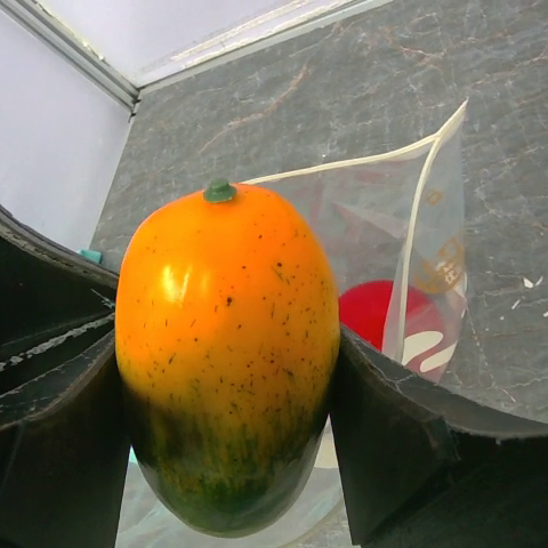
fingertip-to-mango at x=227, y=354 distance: 2.3 in
